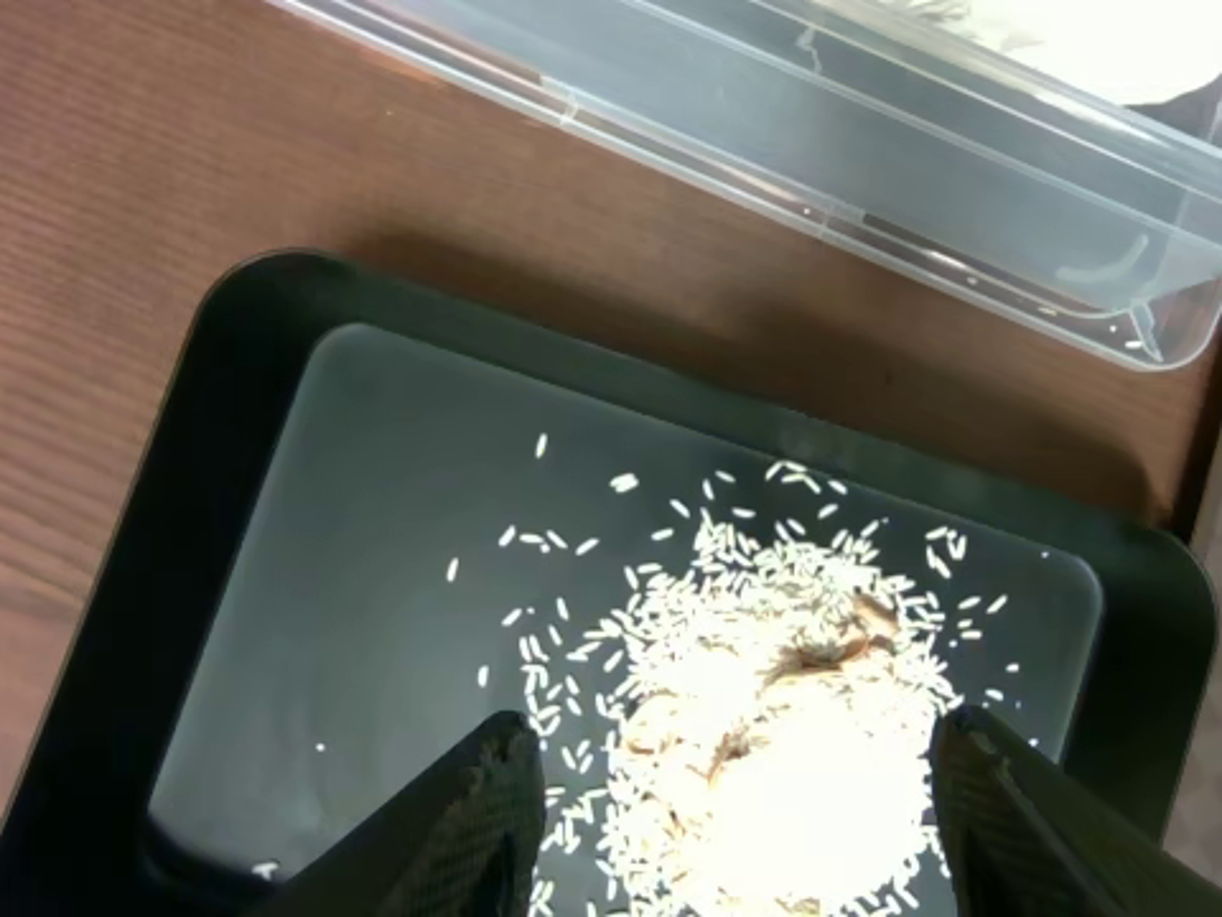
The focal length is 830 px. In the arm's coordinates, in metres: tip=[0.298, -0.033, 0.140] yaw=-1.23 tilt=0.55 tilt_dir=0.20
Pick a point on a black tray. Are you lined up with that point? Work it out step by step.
Black tray: pixel (306, 508)
Spot straight below the gripper: (683, 619)
Gap right in the picture ~ -0.109 m
Gap up in the picture ~ 0.030 m
Picture right, in the arm's axes = (cos(yaw), sin(yaw)) = (cos(-1.23), sin(-1.23)) = (0.334, -0.942)
Picture up, in the arm's axes = (-sin(yaw), cos(yaw)) = (0.942, 0.334)
Move = gap right * picture right + gap up * picture up = -0.109 * (0.334, -0.942) + 0.030 * (0.942, 0.334) = (-0.008, 0.113) m
New position = tip + move = (0.298, -0.033) + (-0.008, 0.113) = (0.290, 0.080) m
Length of the move = sqrt((-0.008)**2 + 0.113**2) = 0.113 m
Lined up (within 0.02 m)? 0.113 >= 0.02, so no
